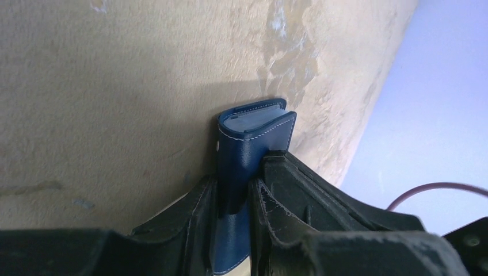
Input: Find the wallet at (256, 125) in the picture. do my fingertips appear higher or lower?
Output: lower
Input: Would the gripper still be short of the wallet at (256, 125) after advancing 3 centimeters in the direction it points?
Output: no
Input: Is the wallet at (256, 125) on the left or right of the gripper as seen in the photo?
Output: right
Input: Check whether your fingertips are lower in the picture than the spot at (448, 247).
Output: no
